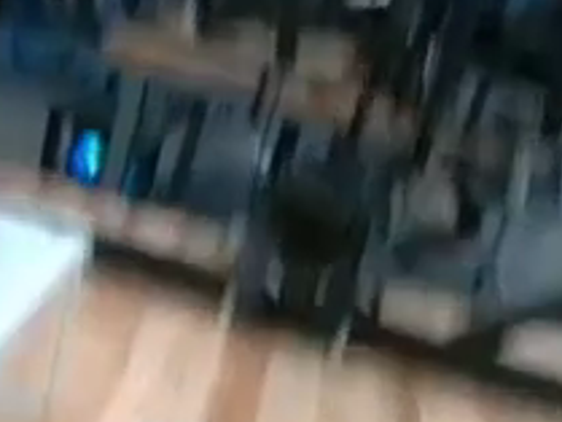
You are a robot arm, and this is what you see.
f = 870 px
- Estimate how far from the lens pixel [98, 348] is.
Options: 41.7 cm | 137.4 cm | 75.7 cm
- 75.7 cm
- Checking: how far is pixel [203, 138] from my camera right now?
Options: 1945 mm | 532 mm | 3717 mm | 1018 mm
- 3717 mm
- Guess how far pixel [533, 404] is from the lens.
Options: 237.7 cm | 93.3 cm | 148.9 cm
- 93.3 cm
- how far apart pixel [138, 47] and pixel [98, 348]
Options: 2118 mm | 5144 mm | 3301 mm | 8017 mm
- 2118 mm
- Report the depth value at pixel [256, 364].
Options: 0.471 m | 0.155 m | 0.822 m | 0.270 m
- 0.822 m
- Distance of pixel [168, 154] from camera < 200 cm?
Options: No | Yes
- No
